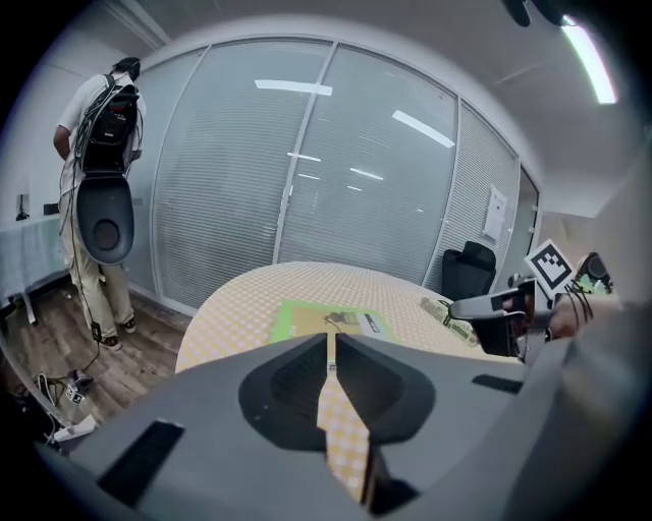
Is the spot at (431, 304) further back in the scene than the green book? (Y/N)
Y
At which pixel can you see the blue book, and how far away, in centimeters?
not in frame
